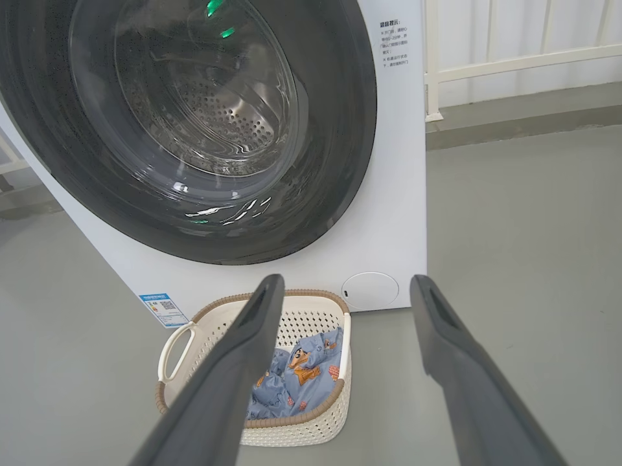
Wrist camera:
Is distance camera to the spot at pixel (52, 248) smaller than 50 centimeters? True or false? false
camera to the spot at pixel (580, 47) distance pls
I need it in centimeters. 99.4 centimeters
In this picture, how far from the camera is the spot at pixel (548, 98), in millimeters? 1114 millimeters
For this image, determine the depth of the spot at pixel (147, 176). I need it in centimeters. 49.4 centimeters
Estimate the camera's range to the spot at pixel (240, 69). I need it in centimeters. 42.1 centimeters
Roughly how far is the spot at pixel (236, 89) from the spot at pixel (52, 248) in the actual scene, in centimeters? 120.8 centimeters
